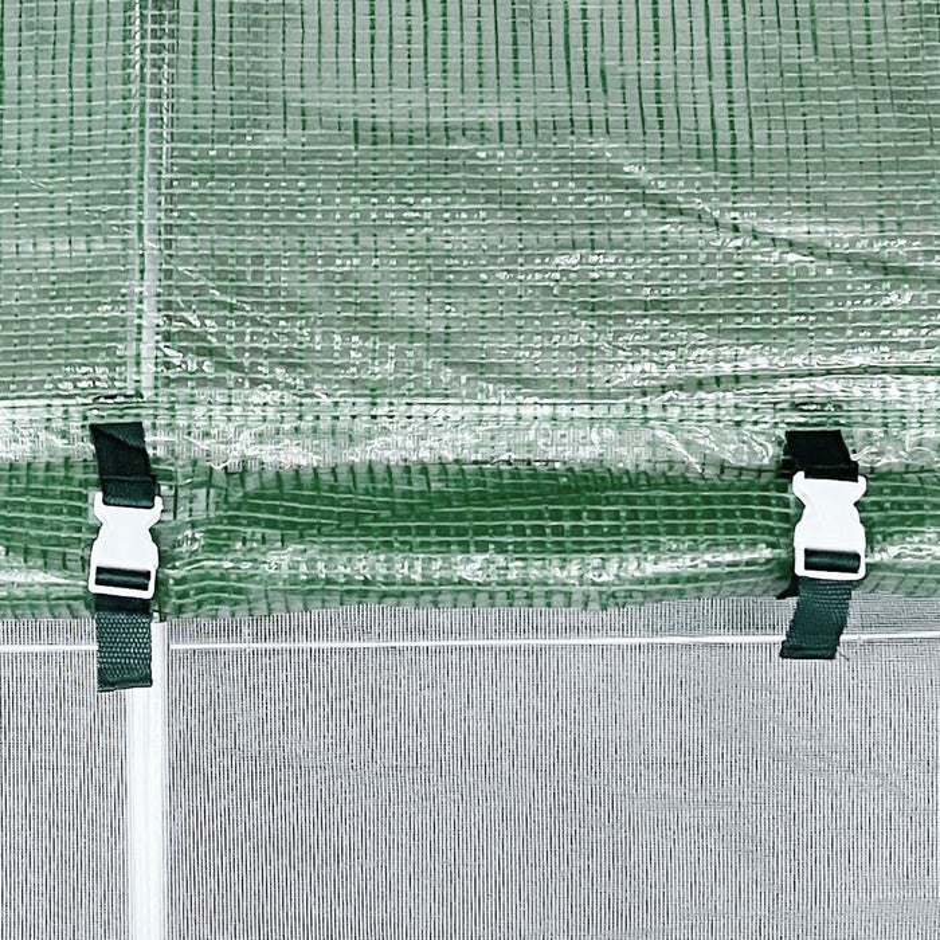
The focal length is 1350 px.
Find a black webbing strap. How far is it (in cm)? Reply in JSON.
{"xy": [108, 607], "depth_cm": 63.4}
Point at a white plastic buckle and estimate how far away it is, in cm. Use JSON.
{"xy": [829, 524], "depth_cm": 63.6}
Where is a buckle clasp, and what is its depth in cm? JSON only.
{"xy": [125, 551], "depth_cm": 62.7}
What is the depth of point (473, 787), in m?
0.70
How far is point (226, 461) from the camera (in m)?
0.65
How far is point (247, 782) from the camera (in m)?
0.70
